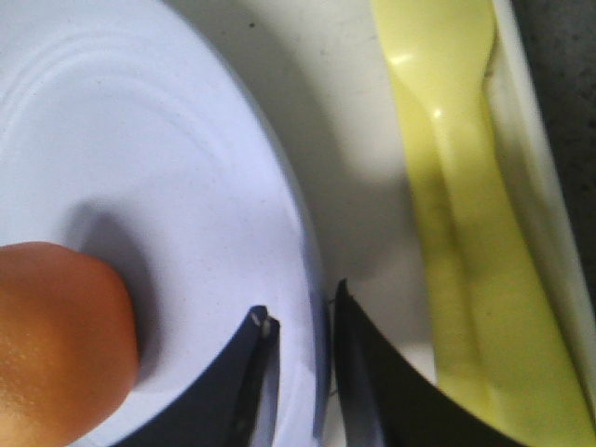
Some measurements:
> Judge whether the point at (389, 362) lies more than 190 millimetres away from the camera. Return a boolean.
false
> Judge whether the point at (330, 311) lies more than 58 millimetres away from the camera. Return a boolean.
true
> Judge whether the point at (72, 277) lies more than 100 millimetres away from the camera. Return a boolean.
true
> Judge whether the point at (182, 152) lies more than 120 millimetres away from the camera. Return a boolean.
true
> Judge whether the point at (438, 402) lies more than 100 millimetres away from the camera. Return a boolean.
false
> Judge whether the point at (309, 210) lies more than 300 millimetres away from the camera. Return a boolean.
false
